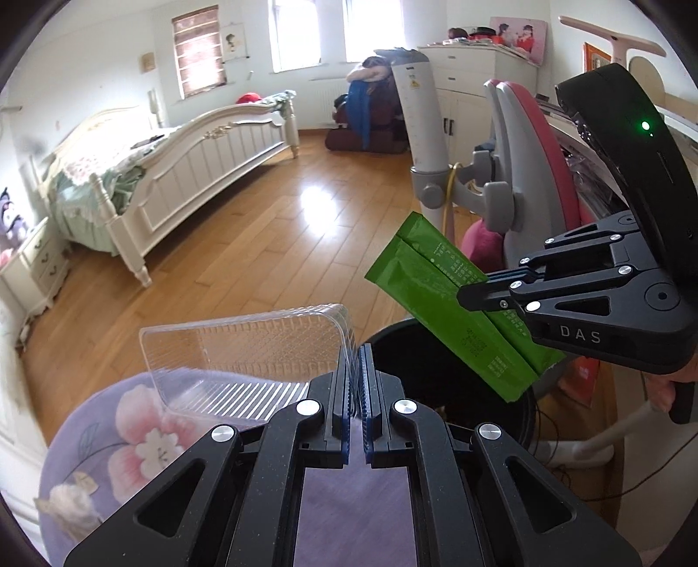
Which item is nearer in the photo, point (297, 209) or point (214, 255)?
point (214, 255)

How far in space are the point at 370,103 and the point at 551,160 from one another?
2.225 m

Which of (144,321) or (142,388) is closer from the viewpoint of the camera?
(142,388)

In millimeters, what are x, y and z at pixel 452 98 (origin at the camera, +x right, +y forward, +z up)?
(778, 1568, 1473)

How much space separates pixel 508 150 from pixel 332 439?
0.595 metres

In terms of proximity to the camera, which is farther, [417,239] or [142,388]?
[142,388]

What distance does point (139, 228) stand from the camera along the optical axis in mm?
1072

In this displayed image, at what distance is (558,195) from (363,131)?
89.25 inches

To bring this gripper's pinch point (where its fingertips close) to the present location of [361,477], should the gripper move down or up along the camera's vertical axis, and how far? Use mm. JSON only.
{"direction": "down", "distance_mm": 101}

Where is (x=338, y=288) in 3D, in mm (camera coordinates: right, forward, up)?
(-51, 1092, 14)

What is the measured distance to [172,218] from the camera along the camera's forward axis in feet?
4.216

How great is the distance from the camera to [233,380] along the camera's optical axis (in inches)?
8.59

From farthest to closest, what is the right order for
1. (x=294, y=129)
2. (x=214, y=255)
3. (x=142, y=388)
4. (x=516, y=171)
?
(x=294, y=129) → (x=214, y=255) → (x=516, y=171) → (x=142, y=388)

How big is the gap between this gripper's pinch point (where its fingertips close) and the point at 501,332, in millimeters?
104

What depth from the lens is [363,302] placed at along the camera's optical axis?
102.7 cm

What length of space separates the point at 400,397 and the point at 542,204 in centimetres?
39.9

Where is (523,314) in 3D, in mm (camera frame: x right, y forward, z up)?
(80, 107, -11)

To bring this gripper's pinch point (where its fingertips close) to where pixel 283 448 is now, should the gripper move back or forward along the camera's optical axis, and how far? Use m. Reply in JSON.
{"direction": "back", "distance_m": 0.069}

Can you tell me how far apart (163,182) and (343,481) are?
5.285 feet

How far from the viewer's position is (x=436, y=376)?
1.590ft

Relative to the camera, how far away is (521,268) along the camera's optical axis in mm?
137

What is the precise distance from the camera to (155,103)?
7.091ft

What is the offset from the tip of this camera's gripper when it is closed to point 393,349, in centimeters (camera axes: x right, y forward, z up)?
(6.6, 27.4, -5.3)

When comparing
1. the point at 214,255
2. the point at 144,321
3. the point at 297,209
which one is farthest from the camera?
the point at 297,209

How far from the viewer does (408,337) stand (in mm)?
400

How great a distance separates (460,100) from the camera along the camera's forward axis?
153.5 cm

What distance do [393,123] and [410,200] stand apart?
119.7 cm
